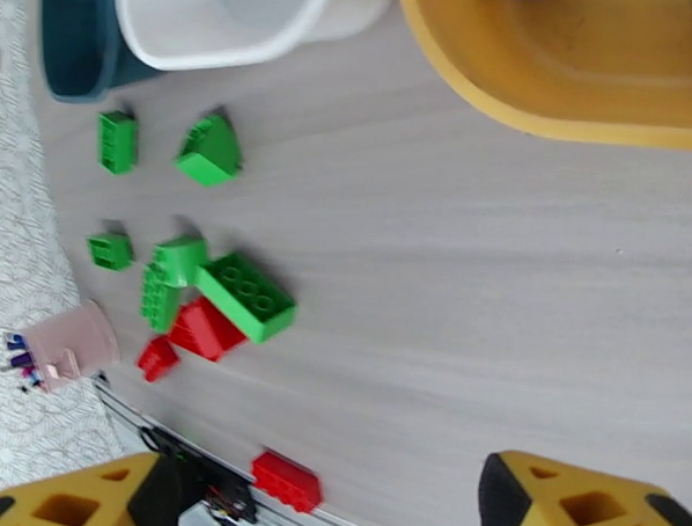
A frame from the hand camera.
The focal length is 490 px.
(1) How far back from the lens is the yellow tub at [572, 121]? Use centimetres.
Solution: 11.5cm
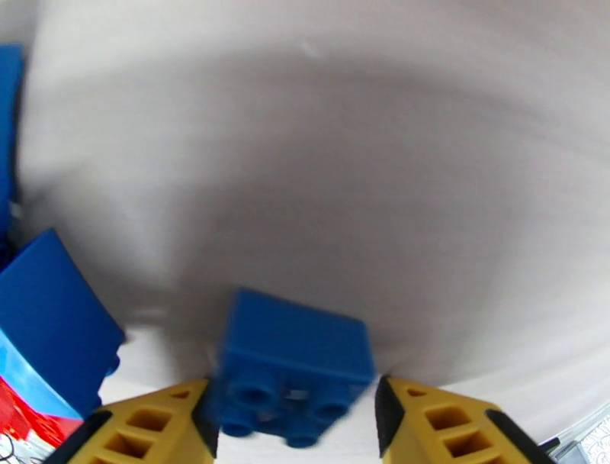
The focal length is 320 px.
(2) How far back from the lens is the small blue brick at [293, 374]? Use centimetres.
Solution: 5.4cm
